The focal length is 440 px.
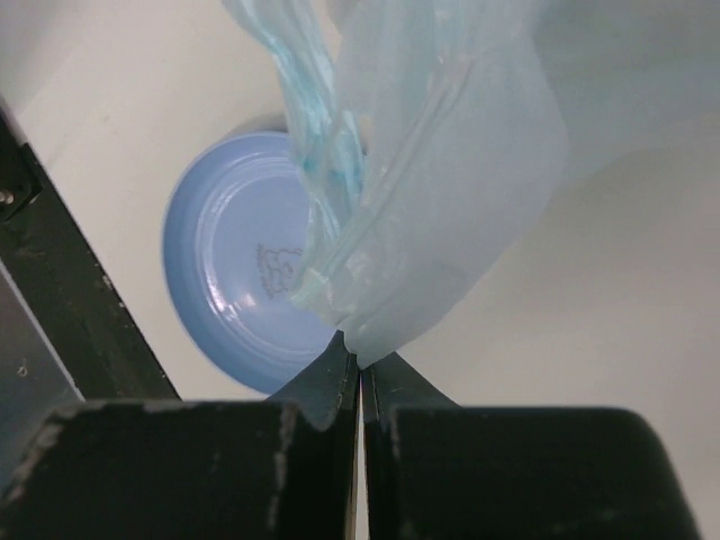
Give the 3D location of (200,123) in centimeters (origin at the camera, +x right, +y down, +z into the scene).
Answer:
(-12.2, -10.9, 34.1)

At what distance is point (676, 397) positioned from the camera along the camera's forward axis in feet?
0.87

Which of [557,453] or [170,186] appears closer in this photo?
[557,453]

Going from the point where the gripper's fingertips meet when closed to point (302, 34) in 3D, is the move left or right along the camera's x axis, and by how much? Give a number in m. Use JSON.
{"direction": "left", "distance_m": 0.037}

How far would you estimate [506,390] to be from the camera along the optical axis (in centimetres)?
30.2

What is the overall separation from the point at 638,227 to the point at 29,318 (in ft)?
1.82

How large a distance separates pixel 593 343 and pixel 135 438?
11.61 inches

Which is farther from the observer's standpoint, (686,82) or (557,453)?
(686,82)

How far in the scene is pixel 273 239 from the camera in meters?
0.34

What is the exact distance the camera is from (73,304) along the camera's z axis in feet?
1.43

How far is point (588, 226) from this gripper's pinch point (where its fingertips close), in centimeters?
18.3

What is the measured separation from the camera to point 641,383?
0.884ft

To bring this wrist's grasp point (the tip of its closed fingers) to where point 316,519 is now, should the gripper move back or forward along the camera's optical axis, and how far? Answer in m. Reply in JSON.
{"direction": "back", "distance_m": 0.096}

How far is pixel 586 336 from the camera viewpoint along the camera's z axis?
276 millimetres

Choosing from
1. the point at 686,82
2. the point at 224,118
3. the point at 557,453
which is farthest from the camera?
the point at 224,118

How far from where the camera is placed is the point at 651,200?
0.814 feet

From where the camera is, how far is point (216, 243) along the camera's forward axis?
356 mm

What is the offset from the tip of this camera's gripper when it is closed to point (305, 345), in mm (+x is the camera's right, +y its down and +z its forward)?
(-41, 47, 200)

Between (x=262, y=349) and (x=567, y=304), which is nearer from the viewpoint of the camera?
(x=567, y=304)

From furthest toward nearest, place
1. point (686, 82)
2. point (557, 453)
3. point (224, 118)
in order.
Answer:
point (224, 118)
point (686, 82)
point (557, 453)

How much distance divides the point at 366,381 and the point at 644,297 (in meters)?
0.24

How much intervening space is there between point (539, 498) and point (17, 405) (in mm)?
632

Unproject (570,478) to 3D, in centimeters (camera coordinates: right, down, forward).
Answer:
(1.5, 1.5, 3.1)

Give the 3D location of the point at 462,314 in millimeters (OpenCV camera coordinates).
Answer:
(71, 34, 302)

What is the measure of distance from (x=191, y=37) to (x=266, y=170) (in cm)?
11.2

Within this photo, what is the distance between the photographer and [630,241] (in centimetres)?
25.6

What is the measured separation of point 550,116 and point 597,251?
8.5cm
